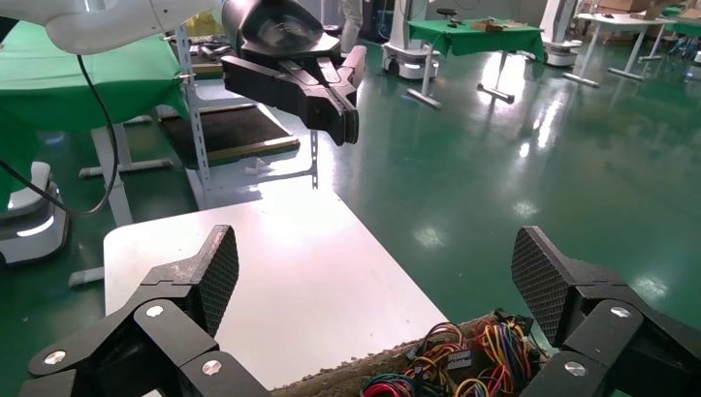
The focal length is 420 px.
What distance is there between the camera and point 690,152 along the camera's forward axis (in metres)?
3.040

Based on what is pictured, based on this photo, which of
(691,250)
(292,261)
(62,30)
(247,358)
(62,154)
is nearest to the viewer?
(62,30)

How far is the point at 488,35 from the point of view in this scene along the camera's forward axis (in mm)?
3342

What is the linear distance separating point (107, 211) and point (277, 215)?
1491 mm

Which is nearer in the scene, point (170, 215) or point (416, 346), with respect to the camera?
point (416, 346)

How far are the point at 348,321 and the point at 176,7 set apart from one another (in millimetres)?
565

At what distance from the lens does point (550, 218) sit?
223.5 centimetres

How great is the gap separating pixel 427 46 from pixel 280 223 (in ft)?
10.906

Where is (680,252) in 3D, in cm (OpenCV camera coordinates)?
(160.0, 26.2, 203.9)

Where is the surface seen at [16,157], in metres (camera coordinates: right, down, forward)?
(-1.036, -0.128, 1.297)

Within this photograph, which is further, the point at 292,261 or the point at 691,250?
the point at 691,250

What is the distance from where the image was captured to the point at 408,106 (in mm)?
3572

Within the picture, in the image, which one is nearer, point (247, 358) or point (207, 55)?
point (247, 358)

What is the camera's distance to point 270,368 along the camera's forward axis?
684 millimetres

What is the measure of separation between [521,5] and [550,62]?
1.240 metres

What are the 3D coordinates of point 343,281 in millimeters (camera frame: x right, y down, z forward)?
(-14, 171, 865)

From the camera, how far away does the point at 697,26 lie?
4.652 meters

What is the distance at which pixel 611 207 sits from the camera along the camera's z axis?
2354 millimetres

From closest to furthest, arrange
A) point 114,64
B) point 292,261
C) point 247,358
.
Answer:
point 247,358, point 292,261, point 114,64

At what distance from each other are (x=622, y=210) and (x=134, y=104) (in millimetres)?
2432

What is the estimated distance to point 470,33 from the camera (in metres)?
3.264

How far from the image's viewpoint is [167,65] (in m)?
1.396

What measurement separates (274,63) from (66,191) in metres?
2.461
